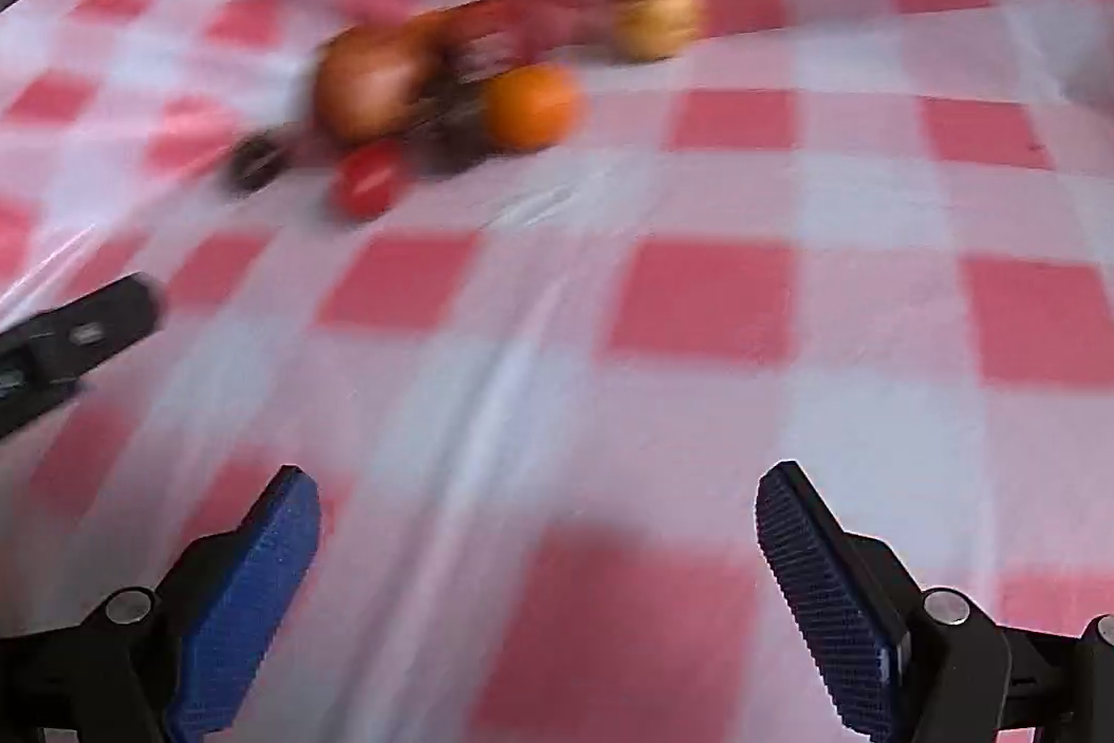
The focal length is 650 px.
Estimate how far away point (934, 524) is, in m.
0.128
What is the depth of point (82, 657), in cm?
5.5
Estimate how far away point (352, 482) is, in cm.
17.9
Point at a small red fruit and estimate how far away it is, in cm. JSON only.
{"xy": [369, 183], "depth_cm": 25.9}
